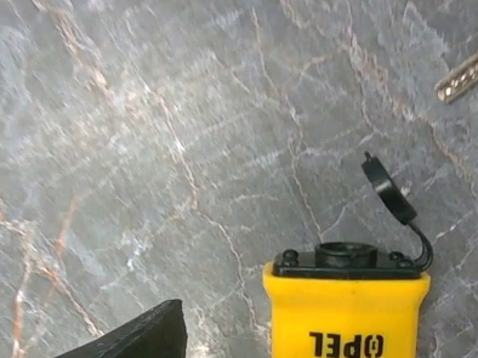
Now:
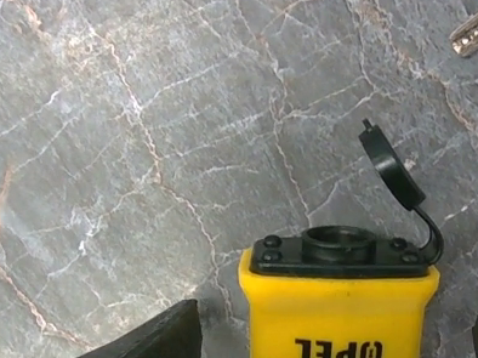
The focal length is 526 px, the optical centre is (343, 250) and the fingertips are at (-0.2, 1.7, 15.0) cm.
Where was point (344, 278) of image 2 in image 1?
[350, 279]
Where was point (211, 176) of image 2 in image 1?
[240, 203]
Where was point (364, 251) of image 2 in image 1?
[367, 258]
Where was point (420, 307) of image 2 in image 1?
[415, 304]
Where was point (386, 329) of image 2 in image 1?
[386, 323]
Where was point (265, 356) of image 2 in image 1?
[283, 348]
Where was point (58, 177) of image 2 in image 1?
[113, 205]
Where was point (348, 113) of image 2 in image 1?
[353, 150]
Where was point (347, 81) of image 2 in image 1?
[352, 124]
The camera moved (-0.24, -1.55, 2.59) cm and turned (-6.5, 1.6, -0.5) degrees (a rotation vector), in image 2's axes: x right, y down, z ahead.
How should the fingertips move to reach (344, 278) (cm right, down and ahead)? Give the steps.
Match in image 1: (350, 279)
Lens distortion: small
Corrected for the turn = (350, 279) rotated by (6.5, -1.6, 0.5) degrees = (335, 219)
Disparity in y = 219 - 278 = -59 px
Pixels from centre = 219 - 250 = -31 px
Depth = (focal length * move down - pixels from centre * move ahead) / disparity = (526 * (-1.55) - (-31) * 2.59) / (-59) = (-815.3 - (-80.29)) / (-59) = -735.01 / (-59) = 12.5 cm
Right of the camera = (x - centre x) * depth / focal length = (344 - 343) * 12.5 / 526 = 0.0 cm
Down from the camera = (y - centre y) * depth / focal length = (278 - 250) * 12.5 / 526 = 0.7 cm
From the fingertips = (right, down, depth) - fingertips = (0.0, 0.7, 12.5) - (-0.2, 1.7, 15.0) = (0.2, -1.0, -2.5) cm
If I closed now, would that point be between the fingertips? no
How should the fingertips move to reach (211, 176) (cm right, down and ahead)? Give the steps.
Match in image 1: (240, 203)
Lens distortion: small
Corrected for the turn = (240, 203) rotated by (6.5, -1.6, 0.5) degrees = (223, 141)
Disparity in y = 141 - 176 = -35 px
Pixels from centre = 141 - 250 = -109 px
Depth = (focal length * move down - pixels from centre * move ahead) / disparity = (526 * (-1.55) - (-109) * 2.59) / (-35) = (-815.3 - (-282.31)) / (-35) = -532.99 / (-35) = 15.2 cm
Right of the camera = (x - centre x) * depth / focal length = (211 - 343) * 15.2 / 526 = -3.8 cm
Down from the camera = (y - centre y) * depth / focal length = (176 - 250) * 15.2 / 526 = -2.1 cm
From the fingertips = (right, down, depth) - fingertips = (-3.8, -2.1, 15.2) - (-0.2, 1.7, 15.0) = (-3.6, -3.8, 0.2) cm
If I closed now, would that point be between the fingertips? no
